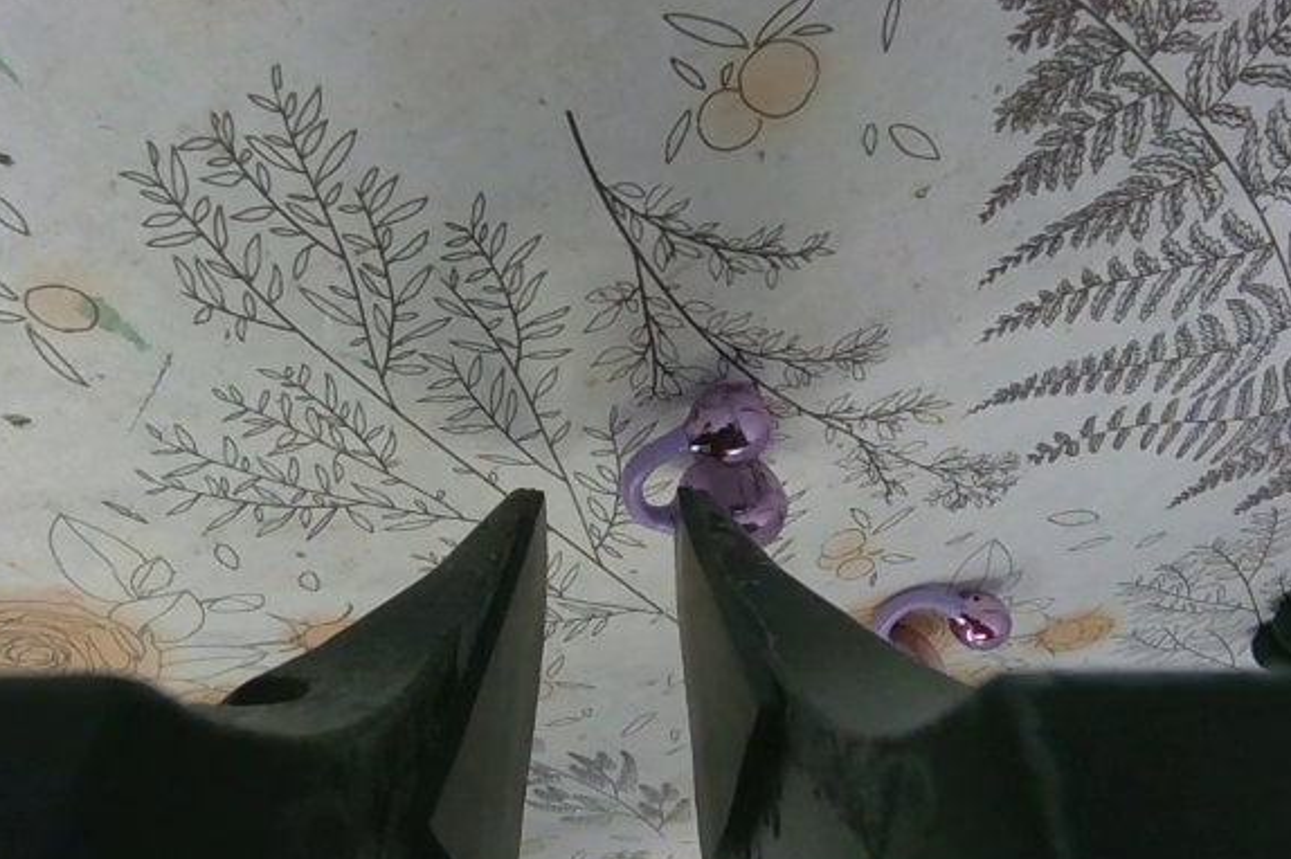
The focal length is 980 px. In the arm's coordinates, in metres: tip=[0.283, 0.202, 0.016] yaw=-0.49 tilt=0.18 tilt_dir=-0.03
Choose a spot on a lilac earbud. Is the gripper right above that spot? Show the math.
Lilac earbud: pixel (727, 430)
Where the gripper would land: (596, 446)
Error right in the image ≈ 0.020 m
Error up in the image ≈ 0.005 m
Image right, in the arm's axes = (cos(yaw), sin(yaw)) = (cos(-0.49), sin(-0.49)) = (0.882, -0.471)
Image up, in the arm's axes = (-sin(yaw), cos(yaw)) = (0.471, 0.882)
Move = error right × image right + error up × image up = 0.020 × (0.882, -0.471) + 0.005 × (0.471, 0.882) = (0.020, -0.005) m
New position = tip + move = (0.283, 0.202) + (0.020, -0.005) = (0.303, 0.197) m
Distance to move = √(0.020² + (-0.005)²) = 0.021 m
Lined up (within 0.02 m)? 0.021 ≥ 0.02, so no
